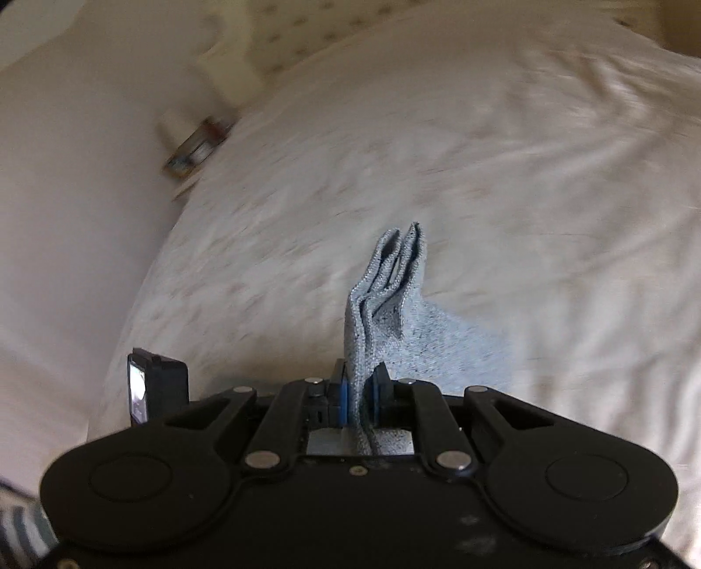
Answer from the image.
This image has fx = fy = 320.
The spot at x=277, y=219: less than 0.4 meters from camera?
No.
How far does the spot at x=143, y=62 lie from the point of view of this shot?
Around 1.394 meters.
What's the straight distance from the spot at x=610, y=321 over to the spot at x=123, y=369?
Around 1.009 meters.
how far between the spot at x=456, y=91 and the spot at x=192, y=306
Around 0.801 meters.
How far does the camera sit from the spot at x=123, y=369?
Around 0.680 meters.
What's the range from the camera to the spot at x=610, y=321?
Around 0.263 meters.
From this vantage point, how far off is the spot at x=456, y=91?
Around 0.643 meters.
